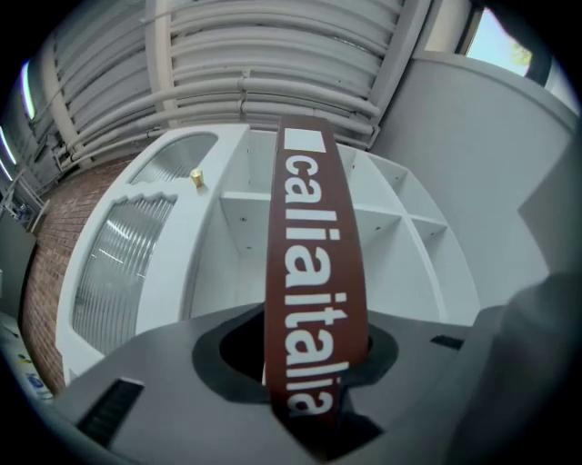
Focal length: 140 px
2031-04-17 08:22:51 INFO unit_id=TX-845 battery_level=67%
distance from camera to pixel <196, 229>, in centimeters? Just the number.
14.6

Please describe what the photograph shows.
A gripper holds a brown object with white lettering in front of a white cabinet with open compartments and a ribbed translucent door panel, with a brick floor and pale pipes in the background.

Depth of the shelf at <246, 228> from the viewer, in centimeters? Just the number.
27.5

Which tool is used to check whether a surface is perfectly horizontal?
A spirit level.

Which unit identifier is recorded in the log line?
The recorded unit identifier is TX-845.

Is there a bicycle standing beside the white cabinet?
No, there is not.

